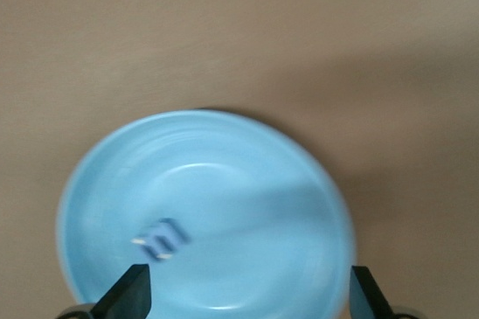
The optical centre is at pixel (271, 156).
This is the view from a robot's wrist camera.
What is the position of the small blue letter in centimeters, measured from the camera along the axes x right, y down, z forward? (-7.7, 6.0, 24.2)
